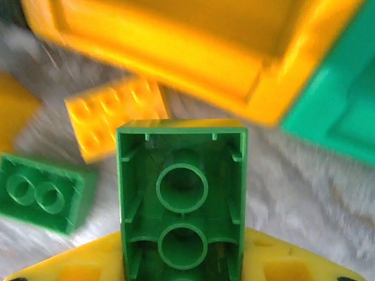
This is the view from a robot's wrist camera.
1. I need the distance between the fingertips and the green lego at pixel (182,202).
2.6 cm
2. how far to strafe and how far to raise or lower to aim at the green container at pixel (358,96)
6.3 cm to the right and 4.0 cm up
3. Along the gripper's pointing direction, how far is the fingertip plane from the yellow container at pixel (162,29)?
5.3 cm
